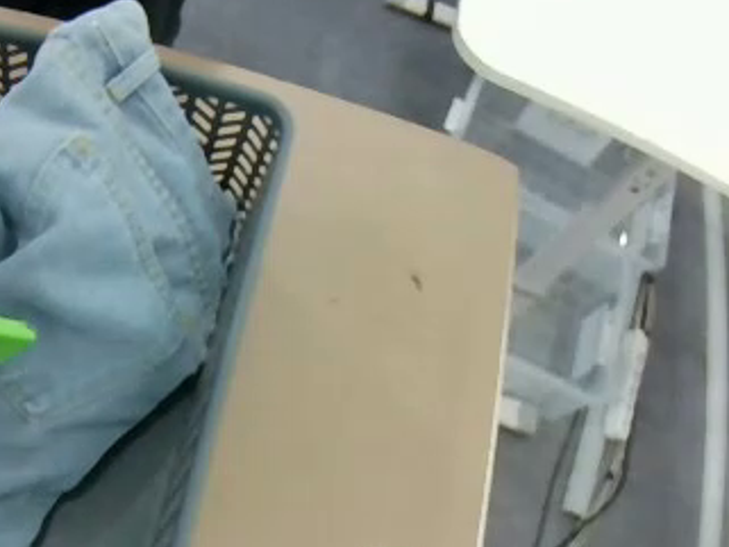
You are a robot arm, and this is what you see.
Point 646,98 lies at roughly 0.796 meters from the camera.
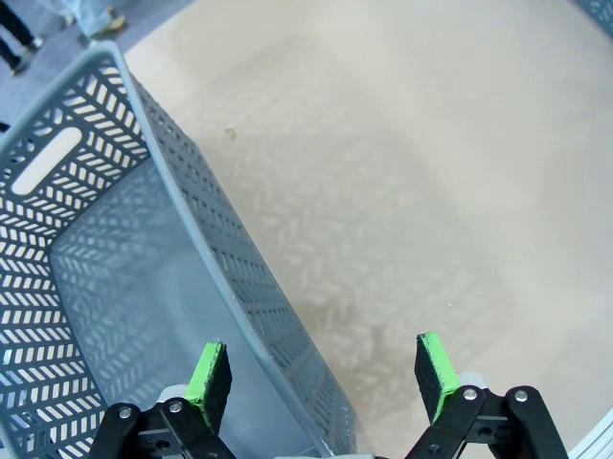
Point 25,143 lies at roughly 0.187 meters from the camera.
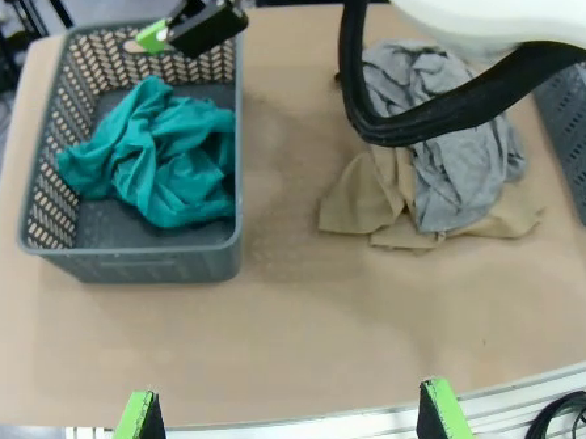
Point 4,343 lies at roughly 0.488 meters from the camera.
